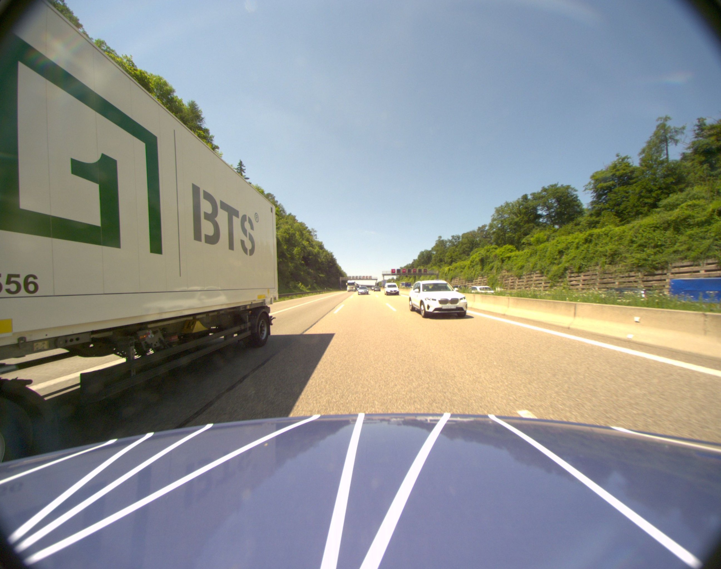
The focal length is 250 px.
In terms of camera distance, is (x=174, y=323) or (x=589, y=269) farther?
(x=589, y=269)

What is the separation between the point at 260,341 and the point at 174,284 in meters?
3.45

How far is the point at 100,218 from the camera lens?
257 centimetres

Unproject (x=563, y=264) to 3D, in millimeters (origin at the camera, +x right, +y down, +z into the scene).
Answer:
(29857, -3350, 37429)

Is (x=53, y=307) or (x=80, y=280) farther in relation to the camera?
(x=80, y=280)

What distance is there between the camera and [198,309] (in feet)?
13.2

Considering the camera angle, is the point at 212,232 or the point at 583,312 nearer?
the point at 212,232

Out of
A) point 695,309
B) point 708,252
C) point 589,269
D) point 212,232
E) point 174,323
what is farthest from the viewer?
point 589,269

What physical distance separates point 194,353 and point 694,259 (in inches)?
1478

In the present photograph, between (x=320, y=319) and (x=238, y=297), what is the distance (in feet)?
23.8

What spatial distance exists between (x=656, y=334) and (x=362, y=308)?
13856mm

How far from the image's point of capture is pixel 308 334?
8.83 m

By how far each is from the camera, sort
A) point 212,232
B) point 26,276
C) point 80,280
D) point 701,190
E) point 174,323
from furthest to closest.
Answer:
point 701,190
point 212,232
point 174,323
point 80,280
point 26,276

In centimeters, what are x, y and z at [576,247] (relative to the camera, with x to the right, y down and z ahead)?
(3037, -556, 3583)

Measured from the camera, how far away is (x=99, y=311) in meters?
2.54

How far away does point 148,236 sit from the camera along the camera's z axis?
3.13 meters

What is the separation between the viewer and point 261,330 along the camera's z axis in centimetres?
671

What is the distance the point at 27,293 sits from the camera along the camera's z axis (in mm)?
2002

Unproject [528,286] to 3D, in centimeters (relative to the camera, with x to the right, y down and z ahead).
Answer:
(2973, -18, 4516)

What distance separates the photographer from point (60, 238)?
7.30 feet

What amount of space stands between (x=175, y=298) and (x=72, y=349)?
4.21ft

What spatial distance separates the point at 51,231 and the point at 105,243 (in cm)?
45

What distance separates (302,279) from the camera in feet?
226
